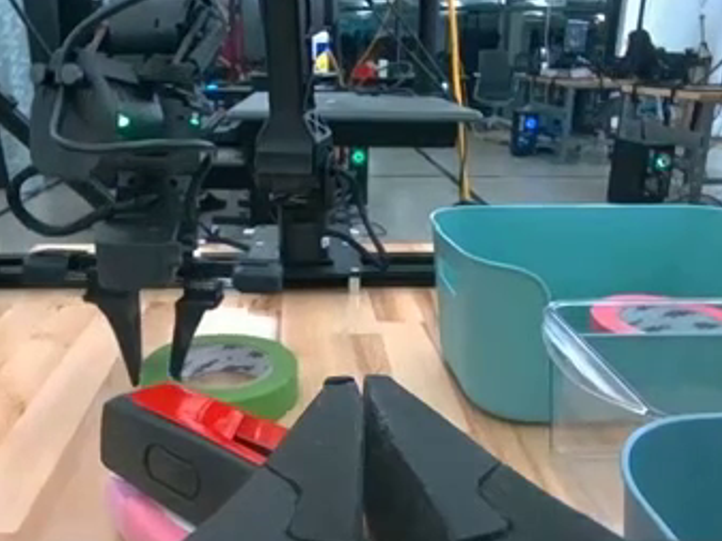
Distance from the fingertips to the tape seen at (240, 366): 0.414 metres.
